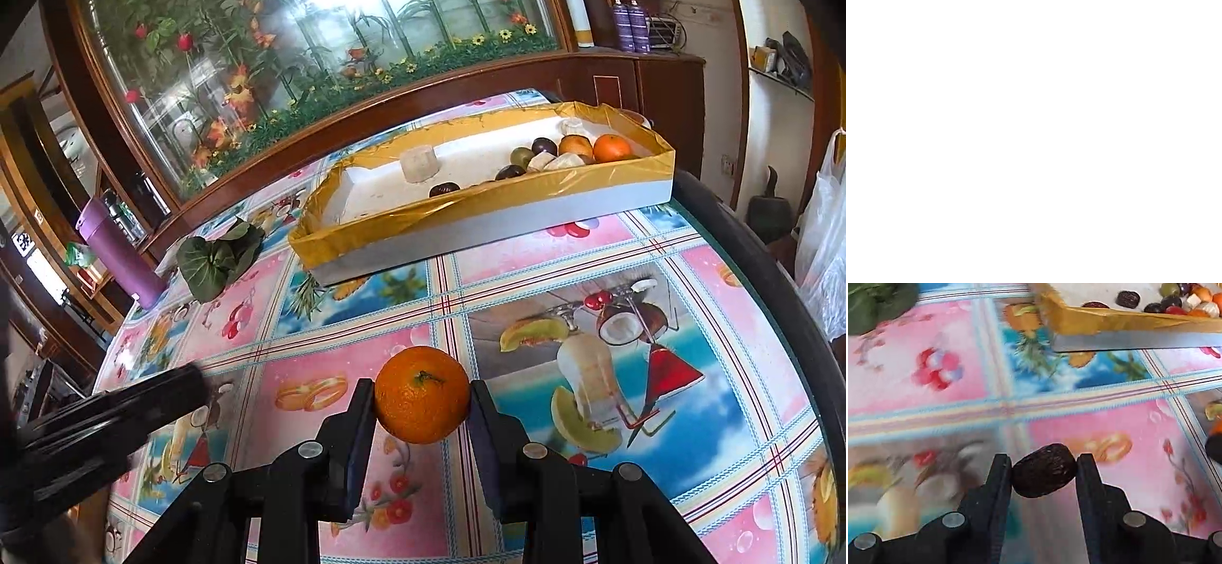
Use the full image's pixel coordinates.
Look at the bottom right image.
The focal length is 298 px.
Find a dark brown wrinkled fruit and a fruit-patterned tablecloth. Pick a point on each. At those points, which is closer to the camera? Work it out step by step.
Dark brown wrinkled fruit: at (1046, 470), depth ≈ 11.2 cm
Fruit-patterned tablecloth: at (949, 369), depth ≈ 22.4 cm
Depths: 11.2 < 22.4
Closer to the camera: dark brown wrinkled fruit
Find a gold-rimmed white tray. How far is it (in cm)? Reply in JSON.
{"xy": [1142, 327], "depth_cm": 24.3}
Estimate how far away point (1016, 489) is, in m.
0.116
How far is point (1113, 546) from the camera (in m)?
0.070
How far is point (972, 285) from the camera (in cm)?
30.1
